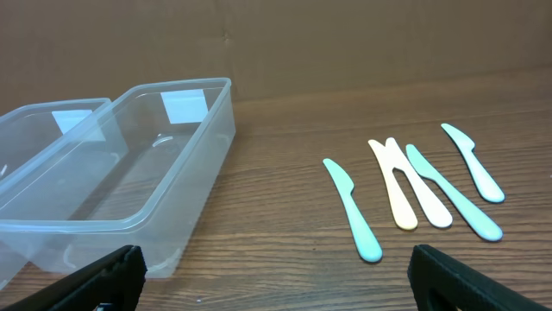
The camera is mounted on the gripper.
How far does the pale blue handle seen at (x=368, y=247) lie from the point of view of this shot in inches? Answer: 11.0
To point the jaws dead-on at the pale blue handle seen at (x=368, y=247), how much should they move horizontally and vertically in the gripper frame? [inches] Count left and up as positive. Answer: [-3.7, -5.1]
